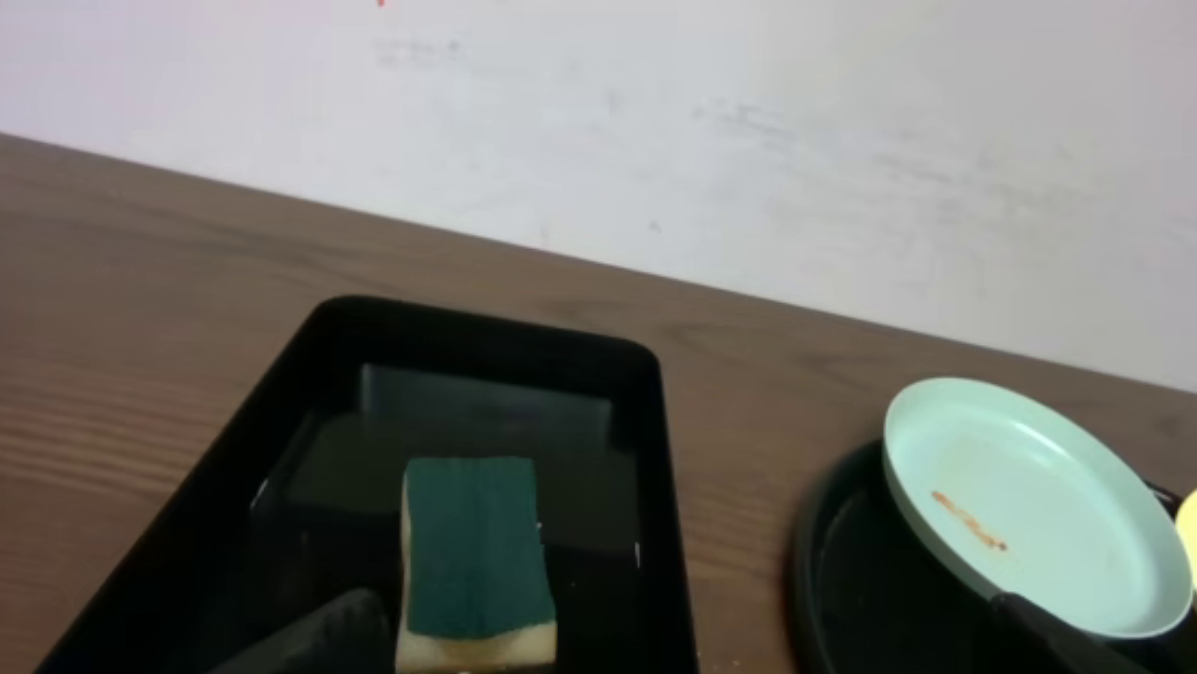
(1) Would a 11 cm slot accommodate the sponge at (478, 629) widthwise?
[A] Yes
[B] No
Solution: [A]
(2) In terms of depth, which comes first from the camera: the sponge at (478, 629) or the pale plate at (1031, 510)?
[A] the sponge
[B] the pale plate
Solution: [A]
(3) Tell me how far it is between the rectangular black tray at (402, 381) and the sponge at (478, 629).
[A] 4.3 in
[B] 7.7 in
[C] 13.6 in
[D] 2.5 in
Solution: [B]
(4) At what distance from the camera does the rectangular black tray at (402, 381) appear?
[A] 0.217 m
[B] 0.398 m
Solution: [B]
